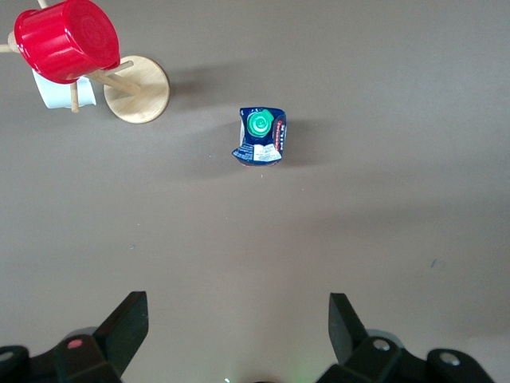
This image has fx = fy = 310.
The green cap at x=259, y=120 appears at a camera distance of 40.7 cm.
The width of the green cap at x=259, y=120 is 3.1 cm.
